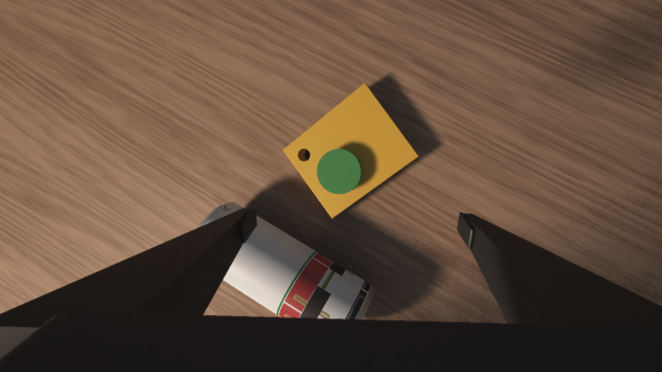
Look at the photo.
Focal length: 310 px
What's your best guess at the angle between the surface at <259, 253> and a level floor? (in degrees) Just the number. 36
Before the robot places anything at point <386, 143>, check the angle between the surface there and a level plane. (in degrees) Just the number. 0
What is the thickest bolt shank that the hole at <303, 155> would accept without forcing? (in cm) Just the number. 1
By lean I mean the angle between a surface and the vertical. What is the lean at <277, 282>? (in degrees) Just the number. 76
